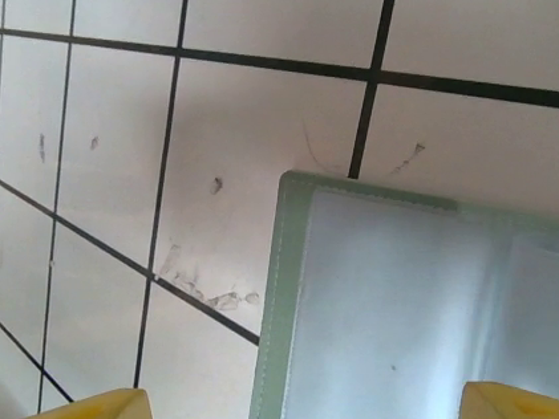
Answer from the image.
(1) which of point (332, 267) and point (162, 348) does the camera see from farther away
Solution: point (162, 348)
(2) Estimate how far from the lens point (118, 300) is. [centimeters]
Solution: 26.2 cm
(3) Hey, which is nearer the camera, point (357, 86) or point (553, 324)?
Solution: point (553, 324)
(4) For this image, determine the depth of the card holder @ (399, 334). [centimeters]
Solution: 15.4 cm
